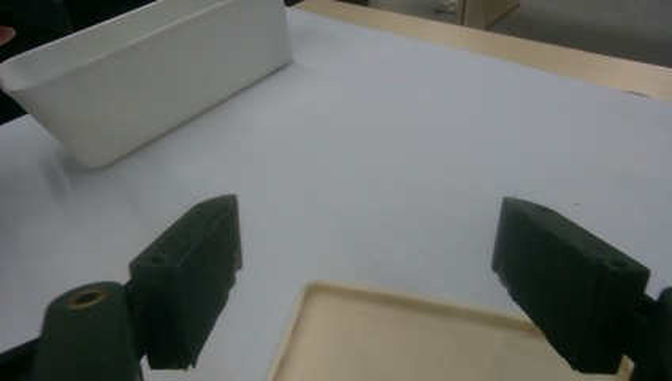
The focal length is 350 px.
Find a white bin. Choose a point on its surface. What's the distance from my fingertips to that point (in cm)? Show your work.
Where the fingertips would meet: at (362, 210), depth: about 11.2 cm
White bin: at (113, 83), depth: about 30.6 cm
Ahead = object depth - fingertip depth = 30.6 - 11.2 = 19.4 cm
Right of the fingertips: about -20.8 cm
Down from the fingertips: about -10.2 cm
Total distance = sqrt(ahead^2 + right^2 + down^2) = sqrt(19.4^2 + (-20.8)^2 + (-10.2)^2) = 30.2 cm
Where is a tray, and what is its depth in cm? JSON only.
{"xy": [366, 335], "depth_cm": 19.3}
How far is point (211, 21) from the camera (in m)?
0.340
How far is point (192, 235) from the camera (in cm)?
7.3
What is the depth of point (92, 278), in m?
0.252
